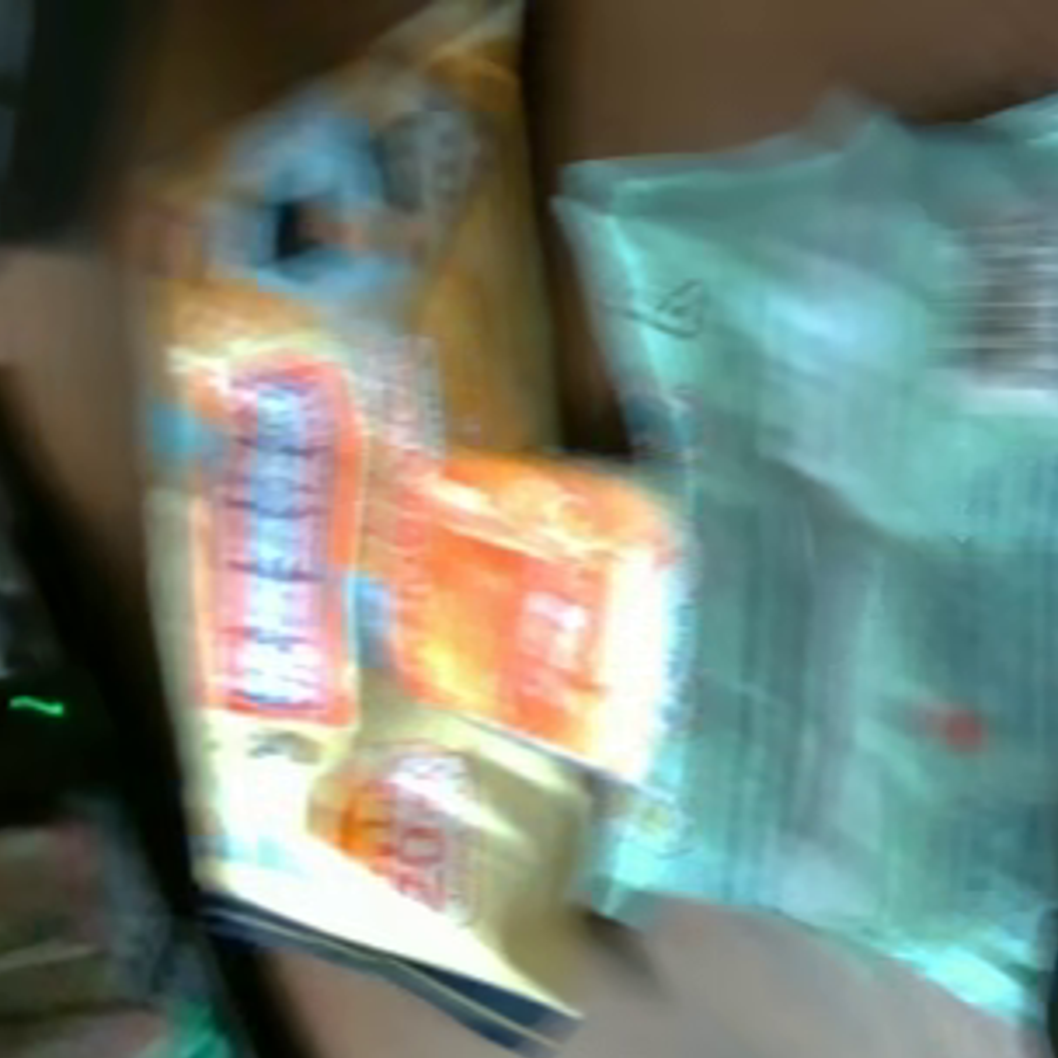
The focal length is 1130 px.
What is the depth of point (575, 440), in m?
0.237
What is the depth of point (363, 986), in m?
0.338
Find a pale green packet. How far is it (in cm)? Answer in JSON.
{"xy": [903, 301], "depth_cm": 15.9}
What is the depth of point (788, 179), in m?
0.166
